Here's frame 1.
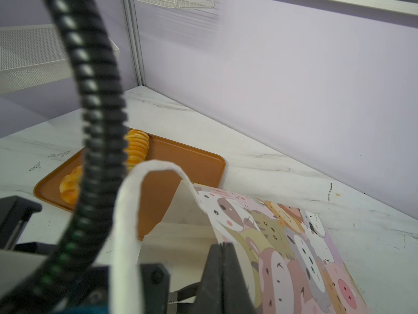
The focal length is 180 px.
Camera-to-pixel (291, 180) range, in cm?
48.9 cm.

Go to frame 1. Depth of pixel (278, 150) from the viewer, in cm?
59.6 cm.

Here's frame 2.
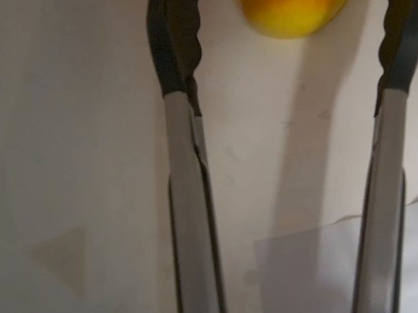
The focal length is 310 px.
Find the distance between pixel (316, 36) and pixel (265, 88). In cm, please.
4.6 cm.

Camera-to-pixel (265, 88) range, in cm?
21.9 cm.

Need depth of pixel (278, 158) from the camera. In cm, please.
22.1 cm.

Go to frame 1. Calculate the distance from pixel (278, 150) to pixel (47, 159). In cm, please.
67.1 cm.

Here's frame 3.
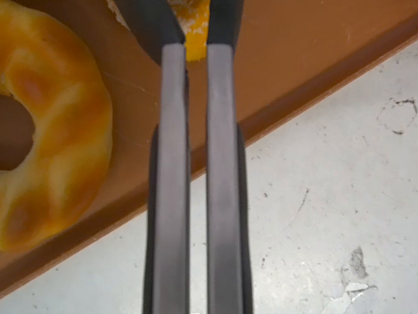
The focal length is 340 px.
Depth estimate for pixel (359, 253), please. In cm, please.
20.7 cm.

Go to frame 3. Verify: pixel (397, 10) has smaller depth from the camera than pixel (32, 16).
No.

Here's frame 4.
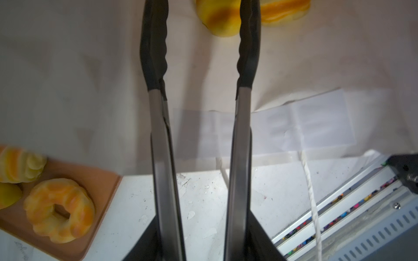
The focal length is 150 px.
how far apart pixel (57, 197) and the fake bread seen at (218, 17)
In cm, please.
33.8 cm.

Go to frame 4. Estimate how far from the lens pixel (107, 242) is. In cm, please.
27.4 cm.

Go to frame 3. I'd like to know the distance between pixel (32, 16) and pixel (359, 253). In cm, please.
20.7 cm.

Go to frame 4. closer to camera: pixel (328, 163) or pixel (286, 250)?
Pixel (328, 163).

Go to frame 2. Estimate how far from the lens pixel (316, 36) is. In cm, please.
19.7 cm.

